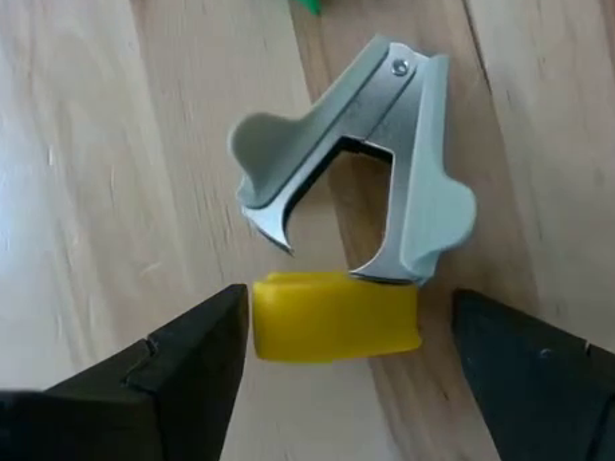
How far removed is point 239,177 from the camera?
0.12 meters

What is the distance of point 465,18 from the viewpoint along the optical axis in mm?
102

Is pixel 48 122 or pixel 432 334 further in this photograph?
pixel 48 122

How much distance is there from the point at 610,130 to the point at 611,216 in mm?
19

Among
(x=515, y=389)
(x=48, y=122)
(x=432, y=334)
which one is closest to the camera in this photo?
(x=515, y=389)

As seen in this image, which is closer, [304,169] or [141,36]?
[304,169]

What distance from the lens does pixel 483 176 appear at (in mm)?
102

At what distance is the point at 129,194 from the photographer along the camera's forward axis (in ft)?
0.40

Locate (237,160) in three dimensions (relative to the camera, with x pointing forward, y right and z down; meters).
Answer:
(0.088, -0.014, -0.014)

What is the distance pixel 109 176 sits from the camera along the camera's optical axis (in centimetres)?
12.3

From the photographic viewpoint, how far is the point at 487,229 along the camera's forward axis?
4.02 inches

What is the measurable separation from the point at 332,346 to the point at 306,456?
0.137ft

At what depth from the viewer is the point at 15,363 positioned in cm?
13.0

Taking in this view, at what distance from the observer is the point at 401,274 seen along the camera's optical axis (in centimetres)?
8.5

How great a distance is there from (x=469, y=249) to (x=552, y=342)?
33 mm

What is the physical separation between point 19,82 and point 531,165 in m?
0.14

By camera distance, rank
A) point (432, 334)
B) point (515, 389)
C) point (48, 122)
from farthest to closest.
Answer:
1. point (48, 122)
2. point (432, 334)
3. point (515, 389)

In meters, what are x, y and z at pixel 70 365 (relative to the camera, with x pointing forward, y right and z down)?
(0.126, -0.069, 0.039)

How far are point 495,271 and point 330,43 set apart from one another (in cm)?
6.9

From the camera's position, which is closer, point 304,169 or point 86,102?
point 304,169

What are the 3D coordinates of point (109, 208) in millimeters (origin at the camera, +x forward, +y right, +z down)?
(123, -56, -6)

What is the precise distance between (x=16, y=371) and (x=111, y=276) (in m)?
0.04

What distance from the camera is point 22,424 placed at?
35mm
